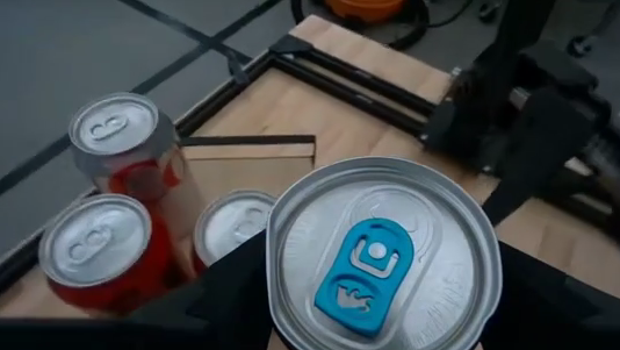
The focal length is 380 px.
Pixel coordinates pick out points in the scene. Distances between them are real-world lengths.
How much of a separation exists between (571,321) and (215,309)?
2.28 inches

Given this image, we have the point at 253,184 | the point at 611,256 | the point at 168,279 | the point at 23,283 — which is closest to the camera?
the point at 168,279

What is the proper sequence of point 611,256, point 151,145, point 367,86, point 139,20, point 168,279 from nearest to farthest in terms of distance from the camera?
point 168,279, point 151,145, point 611,256, point 367,86, point 139,20

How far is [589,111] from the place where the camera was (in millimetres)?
156

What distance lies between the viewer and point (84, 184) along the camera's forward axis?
152.4 centimetres

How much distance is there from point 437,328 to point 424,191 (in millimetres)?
31

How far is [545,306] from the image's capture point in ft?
0.206

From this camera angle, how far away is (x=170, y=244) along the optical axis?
0.224 meters

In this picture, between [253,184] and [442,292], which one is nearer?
[442,292]

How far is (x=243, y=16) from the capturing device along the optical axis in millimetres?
2237

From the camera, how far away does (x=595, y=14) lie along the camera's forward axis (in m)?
2.233

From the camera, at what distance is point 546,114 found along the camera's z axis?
0.160 meters

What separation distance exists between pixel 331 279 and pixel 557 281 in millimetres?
44

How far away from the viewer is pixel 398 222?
8.4 cm

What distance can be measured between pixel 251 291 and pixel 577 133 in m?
0.152

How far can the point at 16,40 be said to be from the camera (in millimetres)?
2002

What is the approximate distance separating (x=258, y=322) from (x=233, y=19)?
236.8 centimetres

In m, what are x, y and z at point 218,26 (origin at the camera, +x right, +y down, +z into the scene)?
(-0.511, -0.839, 2.171)

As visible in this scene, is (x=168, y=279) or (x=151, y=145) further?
(x=151, y=145)

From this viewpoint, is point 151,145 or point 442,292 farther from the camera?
point 151,145

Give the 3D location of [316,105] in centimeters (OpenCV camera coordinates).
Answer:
(1.2, -12.1, 65.6)

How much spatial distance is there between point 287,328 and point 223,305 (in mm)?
18

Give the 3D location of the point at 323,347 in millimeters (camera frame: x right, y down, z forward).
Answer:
(3, 34, 73)
